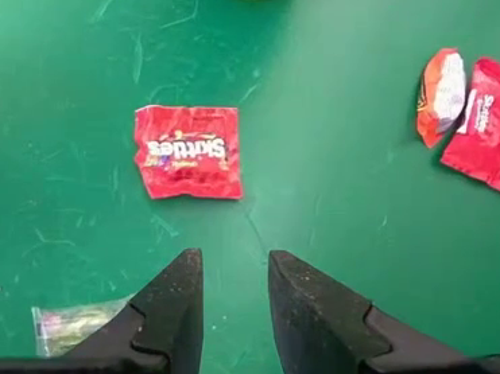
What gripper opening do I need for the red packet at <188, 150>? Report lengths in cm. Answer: 7.6 centimeters
